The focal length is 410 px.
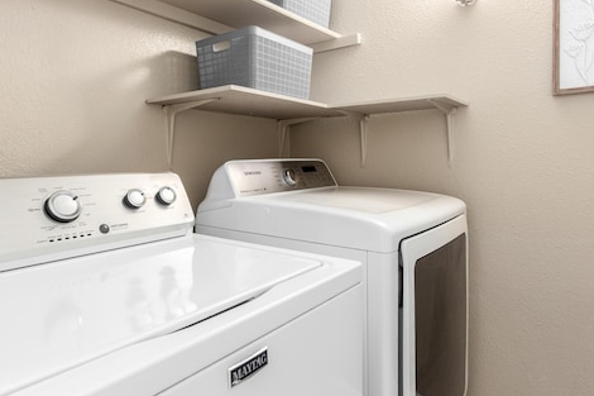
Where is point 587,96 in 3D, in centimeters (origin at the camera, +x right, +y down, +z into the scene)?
(104, -37, 150)

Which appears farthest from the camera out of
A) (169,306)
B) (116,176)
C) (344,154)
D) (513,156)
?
(344,154)

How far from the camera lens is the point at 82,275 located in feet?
2.89

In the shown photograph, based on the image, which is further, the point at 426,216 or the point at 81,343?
the point at 426,216

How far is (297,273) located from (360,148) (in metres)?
1.26

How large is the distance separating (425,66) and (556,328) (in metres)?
1.17

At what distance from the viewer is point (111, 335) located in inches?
23.1

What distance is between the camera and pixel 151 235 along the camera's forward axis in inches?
46.0

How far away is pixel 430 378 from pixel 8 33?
161 cm

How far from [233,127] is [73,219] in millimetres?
1019

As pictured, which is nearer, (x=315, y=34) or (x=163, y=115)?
(x=163, y=115)

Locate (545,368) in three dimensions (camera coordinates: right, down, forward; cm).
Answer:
(95, 65, 165)

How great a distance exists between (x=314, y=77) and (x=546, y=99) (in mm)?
1064

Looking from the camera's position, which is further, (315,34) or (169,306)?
(315,34)

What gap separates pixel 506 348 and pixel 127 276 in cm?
153

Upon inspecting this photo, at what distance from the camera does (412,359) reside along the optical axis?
1.17 meters

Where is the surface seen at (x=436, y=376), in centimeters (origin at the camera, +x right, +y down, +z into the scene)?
(44, 57, 137)

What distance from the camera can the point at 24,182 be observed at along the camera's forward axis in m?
0.96

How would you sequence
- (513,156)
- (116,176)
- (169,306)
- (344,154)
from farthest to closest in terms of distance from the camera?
1. (344,154)
2. (513,156)
3. (116,176)
4. (169,306)

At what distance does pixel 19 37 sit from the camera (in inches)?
45.4

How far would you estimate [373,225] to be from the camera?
42.4 inches

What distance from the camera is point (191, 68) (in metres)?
1.68

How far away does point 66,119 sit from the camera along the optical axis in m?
1.27
